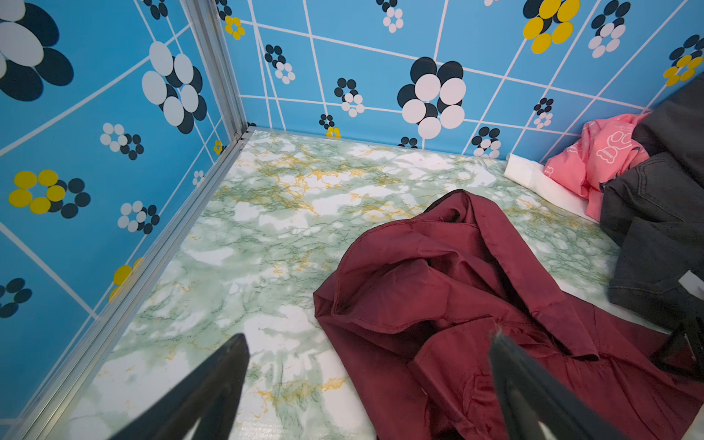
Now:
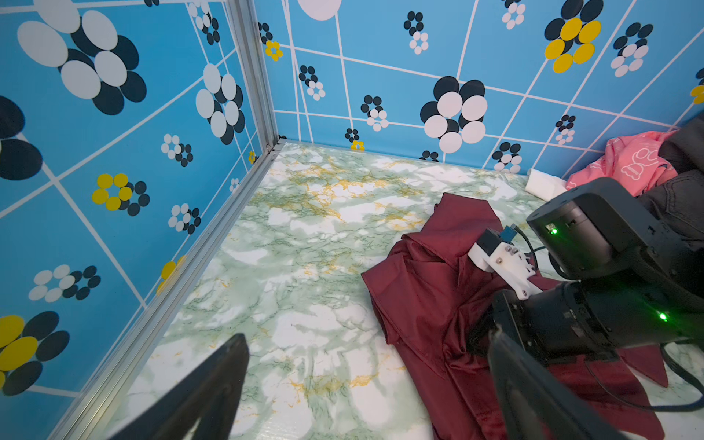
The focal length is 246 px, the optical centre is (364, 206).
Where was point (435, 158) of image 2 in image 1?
[414, 145]
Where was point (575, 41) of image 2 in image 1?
[554, 19]
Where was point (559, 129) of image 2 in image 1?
[537, 112]
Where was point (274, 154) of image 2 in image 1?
[242, 143]
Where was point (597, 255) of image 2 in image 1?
moved
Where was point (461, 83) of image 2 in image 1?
[439, 64]
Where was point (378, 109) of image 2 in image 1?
[353, 93]
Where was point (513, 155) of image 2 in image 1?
[492, 140]
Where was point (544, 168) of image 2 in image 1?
[523, 152]
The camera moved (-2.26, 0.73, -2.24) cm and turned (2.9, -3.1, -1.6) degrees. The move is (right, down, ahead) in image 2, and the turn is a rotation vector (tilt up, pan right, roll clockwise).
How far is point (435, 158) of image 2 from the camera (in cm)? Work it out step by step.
Same point in image 1: (414, 145)
Lens distortion: small
With the camera's turn undone = (414, 145) rotated by (-2.9, 3.1, 1.6) degrees = (429, 159)
Shift in x = 429 - 435 = -6 px, too small to triangulate
Depth ≈ 65.5 cm
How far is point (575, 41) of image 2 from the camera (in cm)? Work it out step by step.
Same point in image 1: (554, 19)
Lens distortion: small, but non-square pixels can throw off triangulation
Depth ≈ 47.0 cm
